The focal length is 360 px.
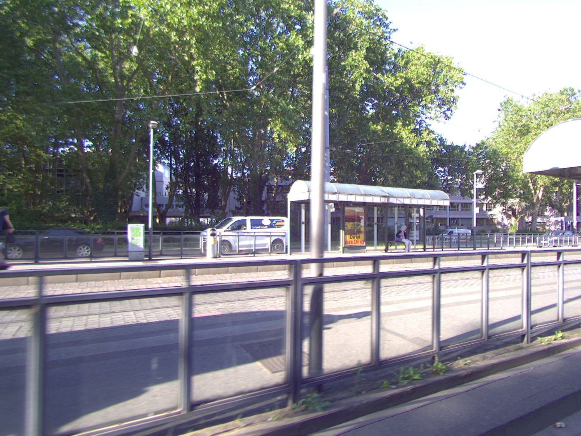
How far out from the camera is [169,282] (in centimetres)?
911

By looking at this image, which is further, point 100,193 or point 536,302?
point 100,193

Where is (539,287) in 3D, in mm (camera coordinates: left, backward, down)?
(-4916, -6822, 1313)

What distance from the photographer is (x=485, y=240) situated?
2191 centimetres

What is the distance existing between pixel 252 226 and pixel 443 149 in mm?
26819

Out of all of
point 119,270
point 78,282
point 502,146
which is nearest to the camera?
point 78,282

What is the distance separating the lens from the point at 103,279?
30.9 ft

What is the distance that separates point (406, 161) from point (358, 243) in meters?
15.1

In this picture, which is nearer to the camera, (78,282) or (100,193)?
(78,282)

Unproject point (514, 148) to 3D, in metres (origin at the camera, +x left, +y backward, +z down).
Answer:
(-30.84, -47.98, -9.23)

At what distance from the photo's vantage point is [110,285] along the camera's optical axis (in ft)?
28.0

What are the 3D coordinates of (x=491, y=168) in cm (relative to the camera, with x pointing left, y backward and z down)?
(-2846, -4945, -670)

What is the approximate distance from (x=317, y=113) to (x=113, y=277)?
29.4ft

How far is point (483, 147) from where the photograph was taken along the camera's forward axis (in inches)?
1974

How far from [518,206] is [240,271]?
7691 cm

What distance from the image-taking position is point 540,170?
691 centimetres

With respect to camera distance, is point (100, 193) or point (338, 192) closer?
point (338, 192)

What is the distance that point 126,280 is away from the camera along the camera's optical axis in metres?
9.37

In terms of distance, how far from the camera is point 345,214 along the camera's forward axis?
1665 centimetres

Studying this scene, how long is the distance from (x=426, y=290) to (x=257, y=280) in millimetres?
4589

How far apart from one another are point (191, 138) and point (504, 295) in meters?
34.5

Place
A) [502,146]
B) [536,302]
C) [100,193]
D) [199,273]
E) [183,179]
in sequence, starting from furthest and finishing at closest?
[502,146]
[183,179]
[100,193]
[199,273]
[536,302]

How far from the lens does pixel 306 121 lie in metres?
2.60
